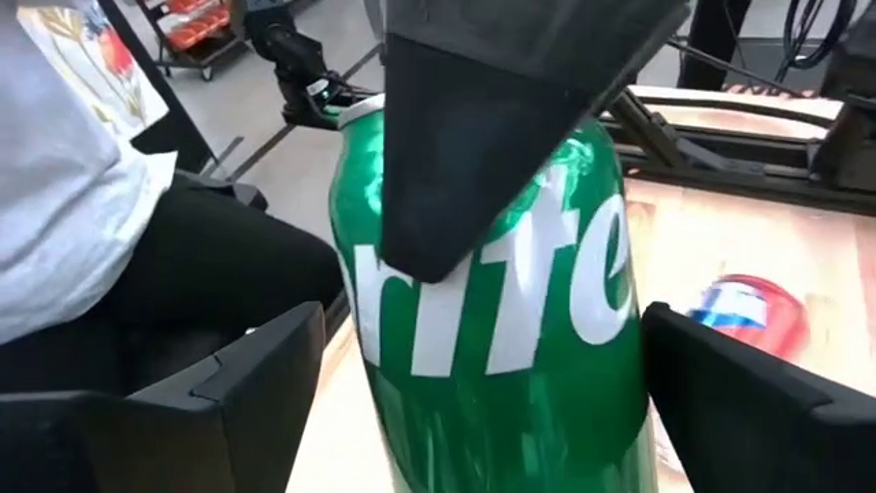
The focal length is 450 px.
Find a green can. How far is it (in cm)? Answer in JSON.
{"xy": [503, 347], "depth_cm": 7.6}
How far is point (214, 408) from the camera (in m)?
0.06
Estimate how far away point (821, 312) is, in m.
0.31
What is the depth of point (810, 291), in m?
0.32
